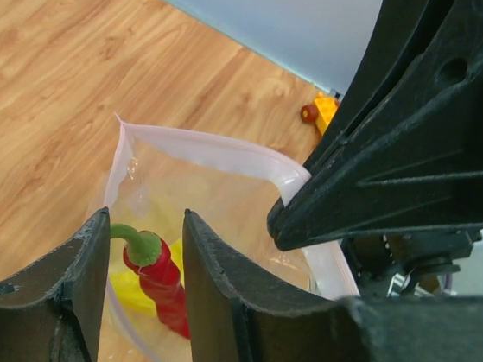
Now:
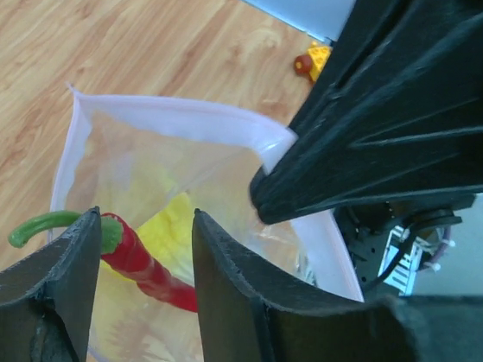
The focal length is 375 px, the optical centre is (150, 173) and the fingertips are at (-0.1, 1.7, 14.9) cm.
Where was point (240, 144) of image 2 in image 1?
[262, 177]
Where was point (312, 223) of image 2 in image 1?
[322, 252]
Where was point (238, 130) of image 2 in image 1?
[260, 164]
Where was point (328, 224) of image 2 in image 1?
[337, 254]
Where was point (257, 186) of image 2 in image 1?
[275, 215]
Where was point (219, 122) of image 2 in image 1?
[244, 156]
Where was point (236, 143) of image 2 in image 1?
[258, 176]
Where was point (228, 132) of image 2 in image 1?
[251, 166]
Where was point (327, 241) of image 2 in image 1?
[335, 270]
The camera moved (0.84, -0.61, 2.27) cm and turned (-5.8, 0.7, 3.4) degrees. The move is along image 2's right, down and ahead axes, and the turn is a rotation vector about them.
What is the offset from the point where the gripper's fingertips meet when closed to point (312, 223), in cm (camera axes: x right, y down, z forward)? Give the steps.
In image 1: (322, 252)
Lens distortion: small
Corrected for the turn = (322, 252) rotated by (5.8, -0.7, -3.4) degrees = (317, 203)
Parallax in y = 203 - 223 = -20 px
Pixels from centre = 203 - 173 = 30 px
Depth = (focal length * move down - pixels from centre * move ahead) / parallax = (375 * (-0.61) - 30 * 2.27) / (-20) = (-228.75 - 68.1) / (-20) = -296.85 / (-20) = 14.8 cm
Right of the camera = (x - centre x) * depth / focal length = (312 - 150) * 14.8 / 375 = 6.4 cm
Down from the camera = (y - centre y) * depth / focal length = (223 - 173) * 14.8 / 375 = 2.0 cm
Offset = (right, down, depth) - fingertips = (6.4, 2.0, 14.8) - (-0.1, 1.7, 14.9) = (6.5, 0.3, -0.1) cm
Between the fingers? no
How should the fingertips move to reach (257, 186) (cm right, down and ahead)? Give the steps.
In image 1: (275, 215)
Lens distortion: small
Corrected for the turn = (275, 215) rotated by (5.8, -0.7, -3.4) degrees = (270, 170)
Parallax in y = 170 - 186 = -16 px
Pixels from centre = 170 - 173 = -3 px
Depth = (focal length * move down - pixels from centre * move ahead) / parallax = (375 * (-0.61) - (-3) * 2.27) / (-16) = (-228.75 - (-6.81)) / (-16) = -221.94 / (-16) = 13.9 cm
Right of the camera = (x - centre x) * depth / focal length = (257 - 150) * 13.9 / 375 = 4.0 cm
Down from the camera = (y - centre y) * depth / focal length = (186 - 173) * 13.9 / 375 = 0.5 cm
Offset = (right, down, depth) - fingertips = (4.0, 0.5, 13.9) - (-0.1, 1.7, 14.9) = (4.1, -1.2, -1.0) cm
Between the fingers? maybe
